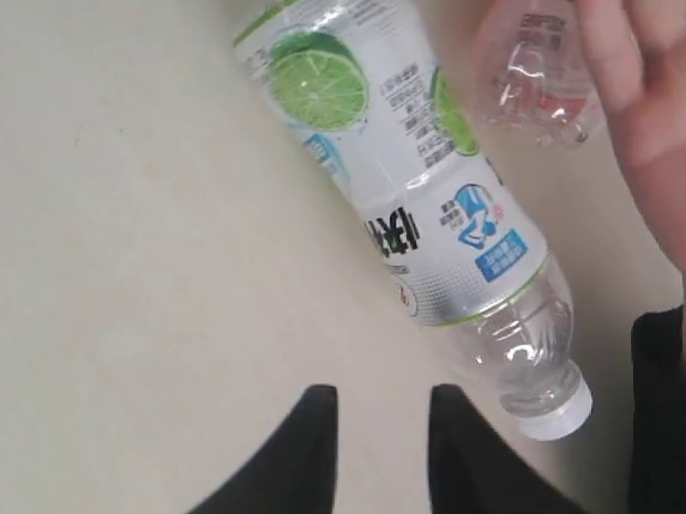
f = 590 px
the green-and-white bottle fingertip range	12 cm
